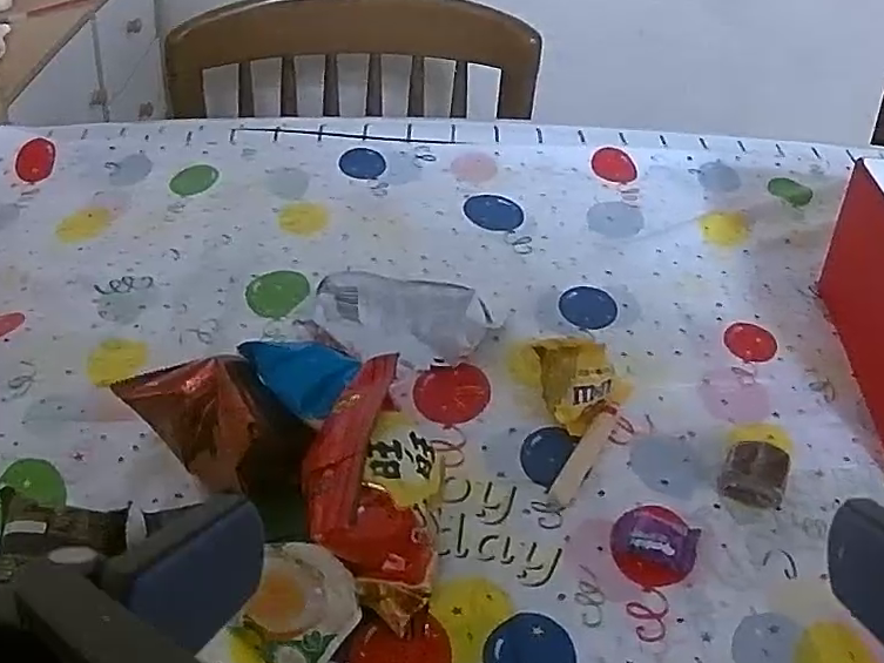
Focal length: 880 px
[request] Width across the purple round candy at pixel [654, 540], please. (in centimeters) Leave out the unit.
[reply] 4.5
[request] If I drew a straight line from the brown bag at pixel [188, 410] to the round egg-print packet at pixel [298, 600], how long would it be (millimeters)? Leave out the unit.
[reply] 116
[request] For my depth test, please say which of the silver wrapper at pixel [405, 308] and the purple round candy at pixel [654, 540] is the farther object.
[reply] silver wrapper
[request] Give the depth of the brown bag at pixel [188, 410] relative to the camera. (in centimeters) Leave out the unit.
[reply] 39.5
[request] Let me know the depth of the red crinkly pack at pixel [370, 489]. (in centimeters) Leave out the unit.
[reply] 35.2
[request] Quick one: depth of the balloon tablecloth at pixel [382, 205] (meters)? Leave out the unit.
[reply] 0.646
